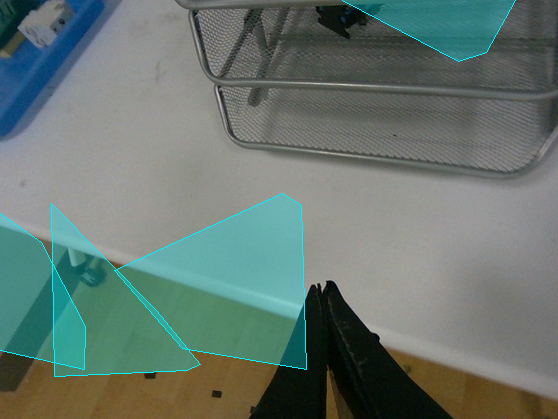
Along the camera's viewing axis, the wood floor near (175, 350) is 1.011 m out.
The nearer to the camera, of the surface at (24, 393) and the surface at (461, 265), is the surface at (461, 265).
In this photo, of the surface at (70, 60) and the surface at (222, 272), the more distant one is the surface at (70, 60).
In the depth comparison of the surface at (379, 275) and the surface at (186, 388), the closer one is the surface at (379, 275).
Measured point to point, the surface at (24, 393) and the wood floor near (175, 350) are 0.516 m apart.
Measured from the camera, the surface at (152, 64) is 0.448 m away.
